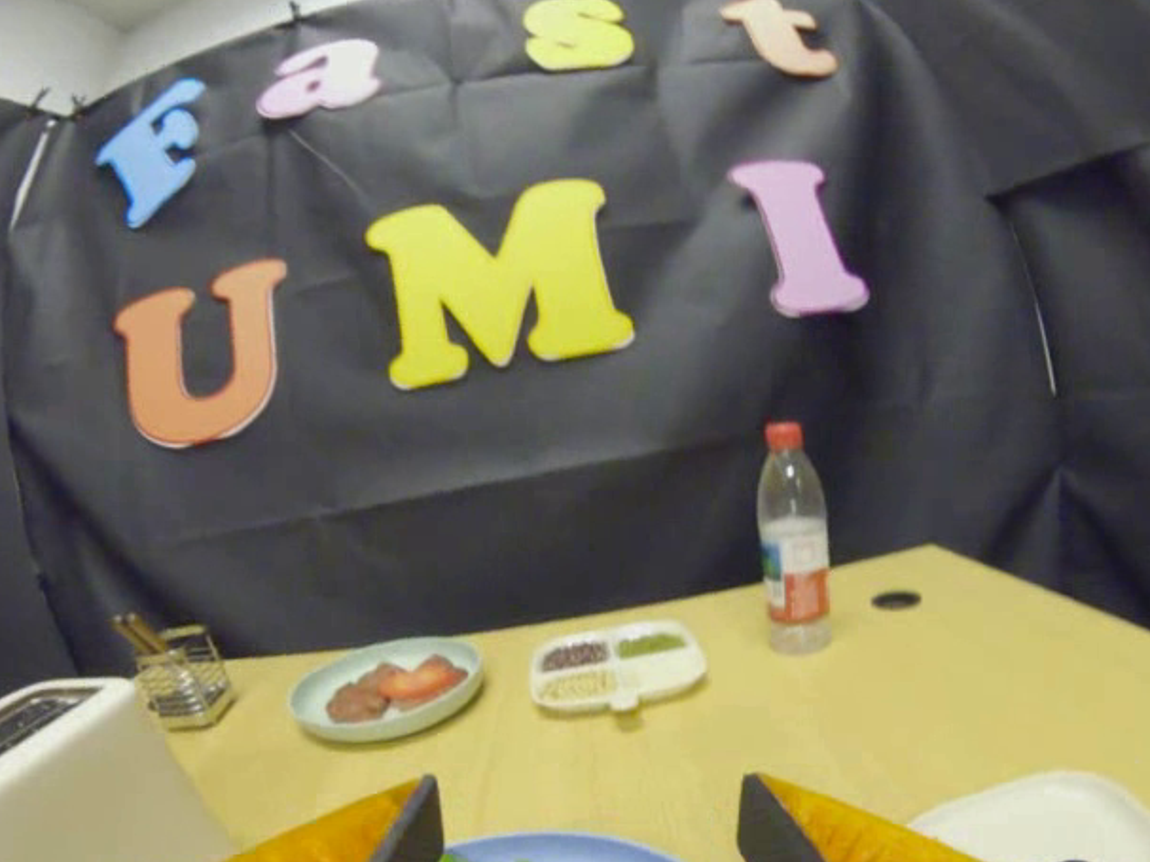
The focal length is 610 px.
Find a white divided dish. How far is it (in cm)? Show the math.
Pixel: (628, 679)
Opposite edges: (531, 685), (701, 653)
Span in the image = sqrt((701 - 531)^2 + (685 - 653)^2) = 173 px
Real span: about 16.4 cm
Distance from the camera = focal length * real span / span in the image = 610 * 16.4 / 173 = 57.8 cm
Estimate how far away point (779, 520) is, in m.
0.532
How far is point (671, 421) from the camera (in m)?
0.863
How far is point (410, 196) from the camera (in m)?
0.785
